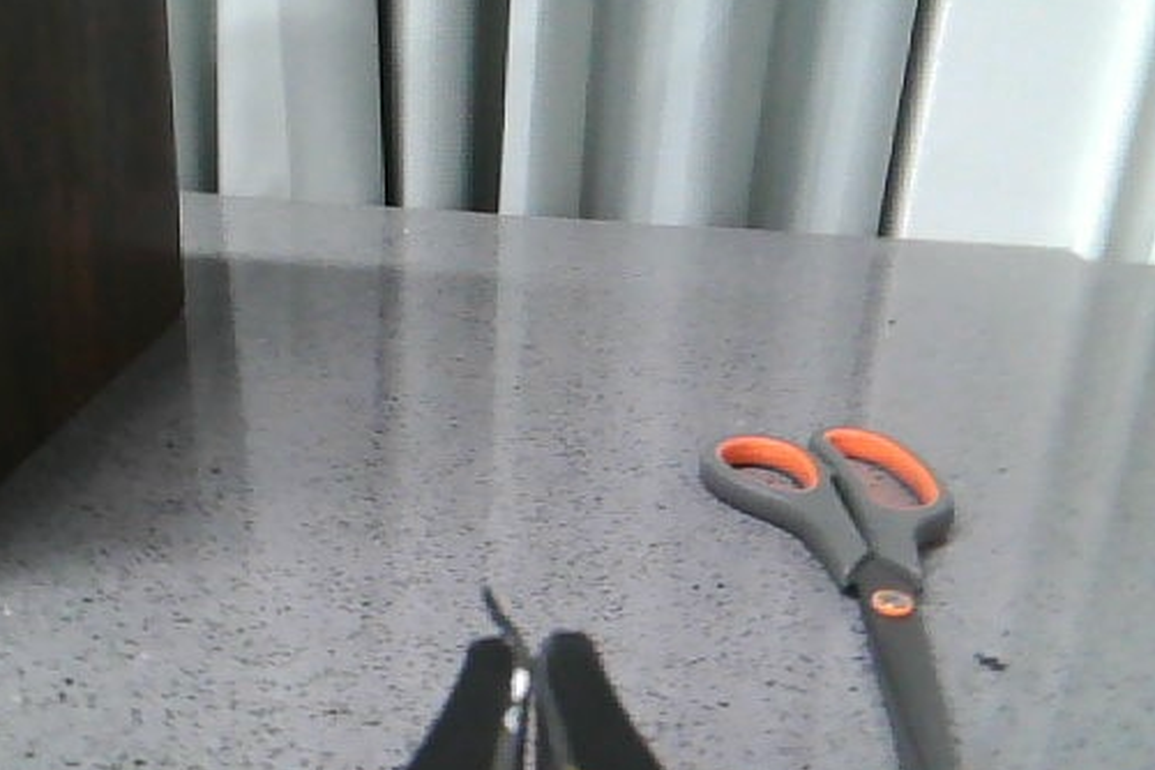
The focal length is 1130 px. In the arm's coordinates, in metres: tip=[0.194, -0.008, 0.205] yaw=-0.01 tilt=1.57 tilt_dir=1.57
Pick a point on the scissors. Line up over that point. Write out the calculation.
Scissors: pixel (856, 568)
Spot straight below the gripper: below the picture
Offset right in the picture ≈ 0.090 m
Offset up in the picture ≈ 0.186 m
Picture right, in the arm's axes = (cos(yaw), sin(yaw)) = (cos(-0.01), sin(-0.01)) = (1.000, -0.010)
Picture up, in the arm's axes = (-sin(yaw), cos(yaw)) = (0.010, 1.000)
Move = offset right · picture right + offset up · picture up = 0.090 · (1.000, -0.010) + 0.186 · (0.010, 1.000) = (0.092, 0.185) m
New position = tip + move = (0.194, -0.008) + (0.092, 0.185) = (0.286, 0.177) m
Distance to move = √(0.092² + 0.185²) = 0.207 m
Lined up already (within 0.02 m)? 0.207 ≥ 0.02, so no
